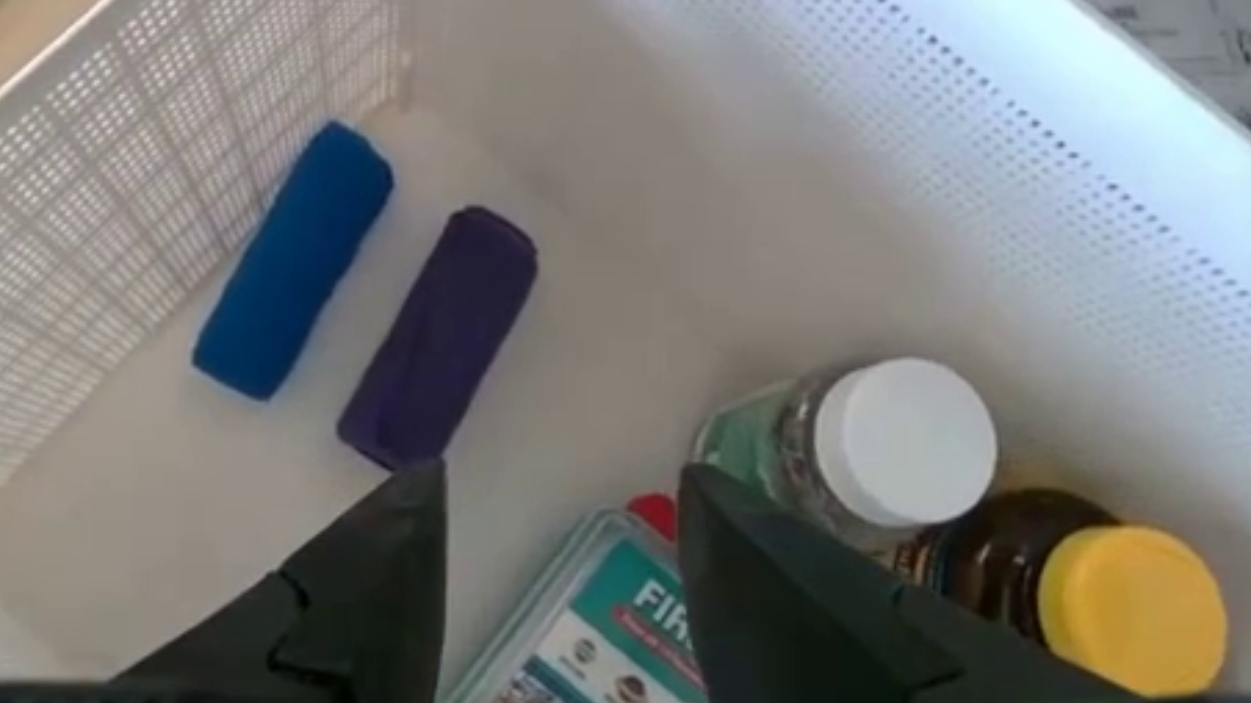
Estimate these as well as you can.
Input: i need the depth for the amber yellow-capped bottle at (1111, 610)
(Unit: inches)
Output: 9.4 in
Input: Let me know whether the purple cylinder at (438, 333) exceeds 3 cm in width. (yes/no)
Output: yes
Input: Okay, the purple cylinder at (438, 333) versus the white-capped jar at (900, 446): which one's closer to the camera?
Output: the white-capped jar
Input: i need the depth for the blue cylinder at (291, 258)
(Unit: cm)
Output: 34.2 cm
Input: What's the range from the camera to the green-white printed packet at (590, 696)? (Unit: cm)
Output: 30.1 cm
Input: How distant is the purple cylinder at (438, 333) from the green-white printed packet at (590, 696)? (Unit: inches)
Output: 5.5 in
